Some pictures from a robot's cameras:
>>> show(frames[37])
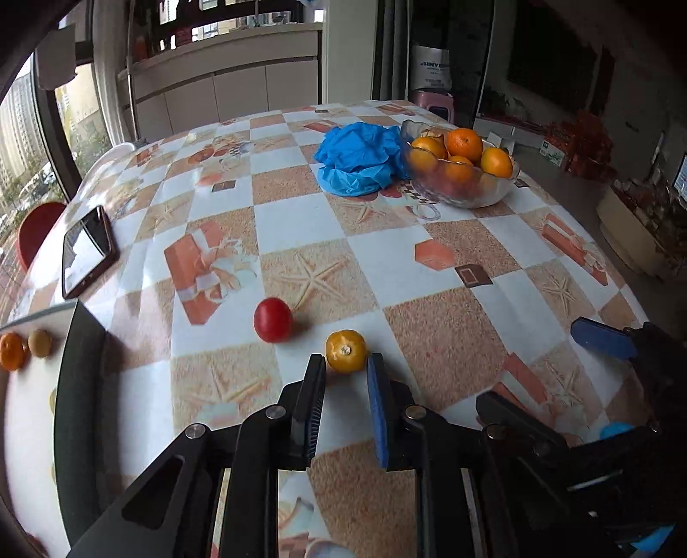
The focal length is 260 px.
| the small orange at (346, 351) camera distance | 120 mm |
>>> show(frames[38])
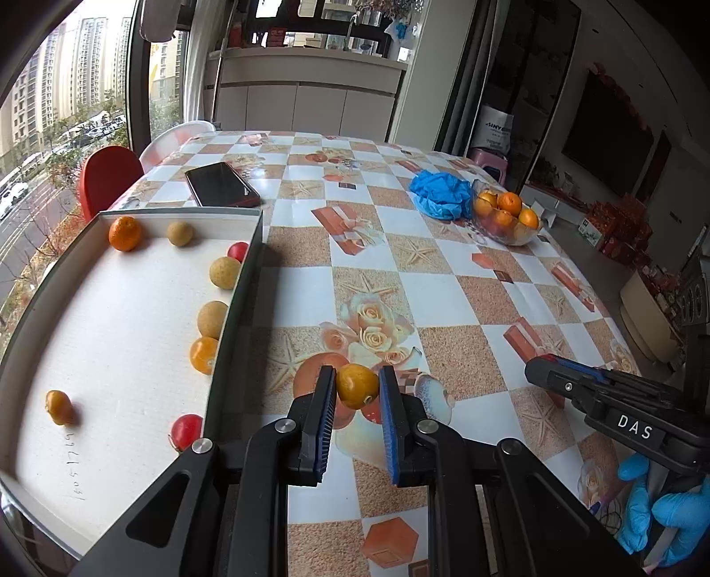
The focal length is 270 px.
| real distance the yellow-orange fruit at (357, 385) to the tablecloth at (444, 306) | 150 mm |
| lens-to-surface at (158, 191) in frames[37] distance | 244 mm |
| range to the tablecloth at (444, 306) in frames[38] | 238 mm |
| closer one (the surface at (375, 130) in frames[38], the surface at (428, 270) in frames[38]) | the surface at (428, 270) in frames[38] |
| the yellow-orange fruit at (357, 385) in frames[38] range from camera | 113 mm |
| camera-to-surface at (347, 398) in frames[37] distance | 121 mm |
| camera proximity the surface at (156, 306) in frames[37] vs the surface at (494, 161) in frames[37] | the surface at (156, 306) in frames[37] |
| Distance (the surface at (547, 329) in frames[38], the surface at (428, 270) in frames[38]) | 150 mm |
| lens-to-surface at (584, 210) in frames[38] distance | 2168 mm |
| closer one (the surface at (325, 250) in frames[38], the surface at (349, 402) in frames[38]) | the surface at (349, 402) in frames[38] |
